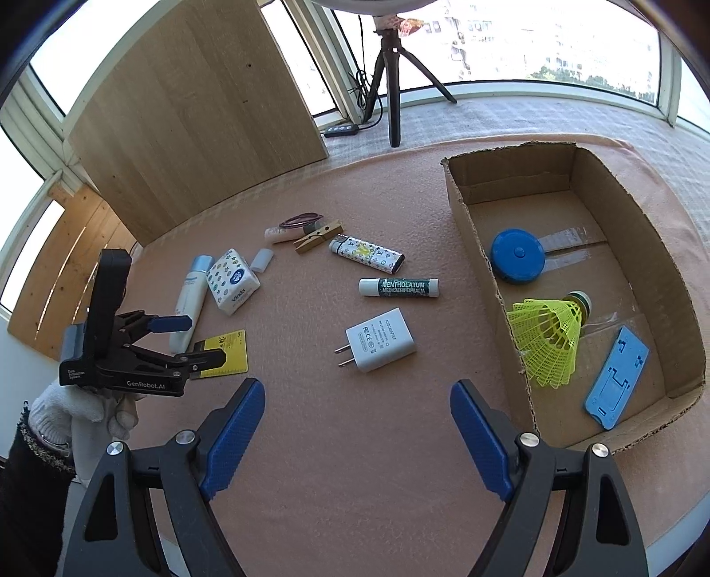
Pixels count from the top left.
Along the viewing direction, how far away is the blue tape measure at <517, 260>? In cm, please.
Approx. 19.6 cm.
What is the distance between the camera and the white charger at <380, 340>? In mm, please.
Approx. 205 mm.
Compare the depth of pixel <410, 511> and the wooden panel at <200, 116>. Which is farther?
The wooden panel at <200, 116>.
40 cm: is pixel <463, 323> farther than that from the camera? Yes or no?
No.
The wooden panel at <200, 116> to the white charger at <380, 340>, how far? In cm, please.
Approx. 46.4 cm.
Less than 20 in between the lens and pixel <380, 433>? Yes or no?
Yes.
